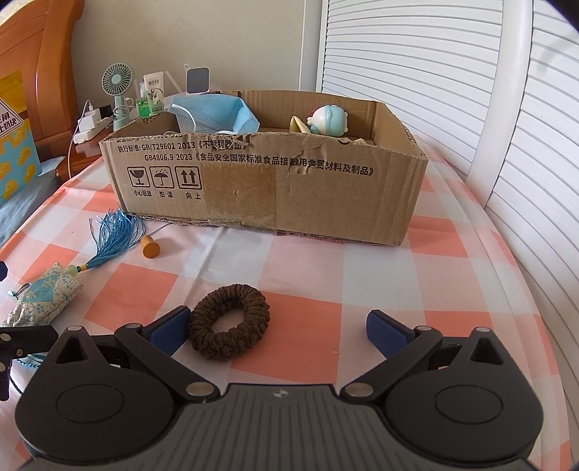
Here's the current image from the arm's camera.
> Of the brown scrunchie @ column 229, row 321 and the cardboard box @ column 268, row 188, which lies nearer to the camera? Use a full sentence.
Looking at the brown scrunchie @ column 229, row 321 and the cardboard box @ column 268, row 188, what sits nearer the lens is the brown scrunchie.
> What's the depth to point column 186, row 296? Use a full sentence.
The range from the camera to point column 186, row 296 is 16.4 cm.
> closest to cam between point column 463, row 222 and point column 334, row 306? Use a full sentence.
Of the two, point column 463, row 222 and point column 334, row 306, the one nearest the camera is point column 334, row 306.
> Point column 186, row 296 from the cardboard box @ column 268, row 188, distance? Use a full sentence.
The distance separating point column 186, row 296 and the cardboard box @ column 268, row 188 is roughly 9.0 cm.
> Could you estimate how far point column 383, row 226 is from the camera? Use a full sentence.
The camera sees point column 383, row 226 at a depth of 18.3 cm.
